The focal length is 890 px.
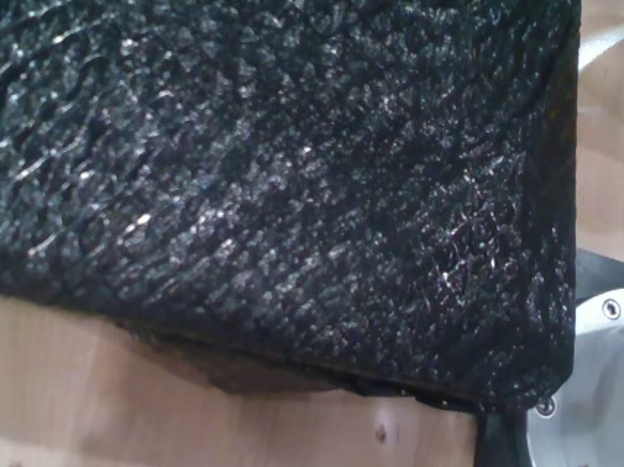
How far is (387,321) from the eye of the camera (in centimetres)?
24.9

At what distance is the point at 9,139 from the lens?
231 mm

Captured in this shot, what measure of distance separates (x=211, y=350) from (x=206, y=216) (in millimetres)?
62

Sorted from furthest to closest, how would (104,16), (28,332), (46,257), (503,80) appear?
(28,332)
(503,80)
(104,16)
(46,257)

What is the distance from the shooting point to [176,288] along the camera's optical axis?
234mm

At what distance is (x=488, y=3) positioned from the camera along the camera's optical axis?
11.73 inches

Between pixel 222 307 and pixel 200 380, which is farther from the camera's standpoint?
pixel 200 380

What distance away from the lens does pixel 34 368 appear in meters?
0.31

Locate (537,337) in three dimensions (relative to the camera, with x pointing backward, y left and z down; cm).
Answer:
(-26.7, -6.8, 3.1)

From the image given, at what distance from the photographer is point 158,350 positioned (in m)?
0.32

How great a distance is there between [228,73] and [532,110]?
0.10m

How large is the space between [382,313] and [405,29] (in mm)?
92

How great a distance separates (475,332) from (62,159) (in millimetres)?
125

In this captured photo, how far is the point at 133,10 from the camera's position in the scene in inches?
9.90

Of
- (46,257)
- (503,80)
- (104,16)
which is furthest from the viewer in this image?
(503,80)

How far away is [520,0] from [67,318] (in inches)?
7.55

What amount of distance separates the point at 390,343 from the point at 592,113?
218mm

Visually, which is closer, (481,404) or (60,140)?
(60,140)

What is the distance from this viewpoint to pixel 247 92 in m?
0.25

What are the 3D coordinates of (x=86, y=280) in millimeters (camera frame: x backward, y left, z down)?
(-230, 58, 12)

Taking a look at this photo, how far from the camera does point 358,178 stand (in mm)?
257

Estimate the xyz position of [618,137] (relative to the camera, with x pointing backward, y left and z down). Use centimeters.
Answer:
(-41.7, -14.3, -4.5)

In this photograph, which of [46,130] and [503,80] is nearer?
[46,130]
